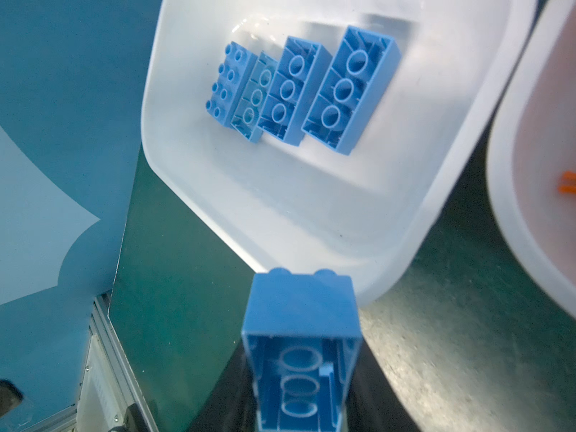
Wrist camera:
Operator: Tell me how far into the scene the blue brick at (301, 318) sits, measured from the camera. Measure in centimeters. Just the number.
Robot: 6.8
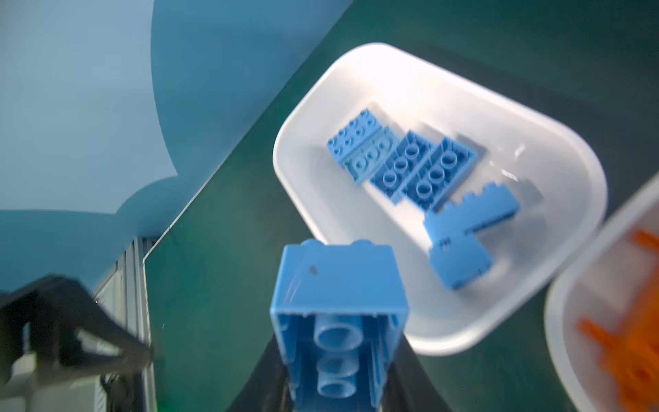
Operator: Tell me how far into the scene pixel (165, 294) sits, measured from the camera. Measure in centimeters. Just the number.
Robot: 38.0
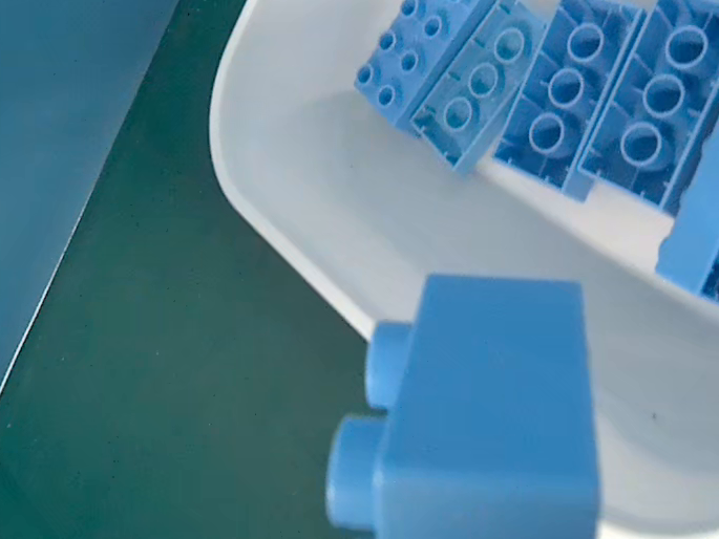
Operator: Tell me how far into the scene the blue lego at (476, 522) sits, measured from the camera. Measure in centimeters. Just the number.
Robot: 6.5
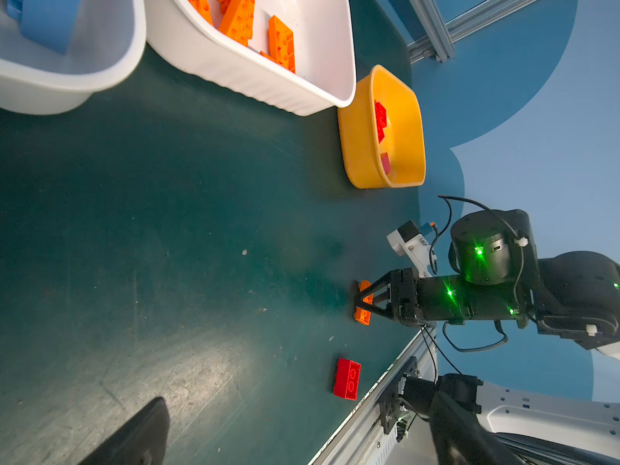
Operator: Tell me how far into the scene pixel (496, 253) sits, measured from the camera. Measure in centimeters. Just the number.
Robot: 26.4
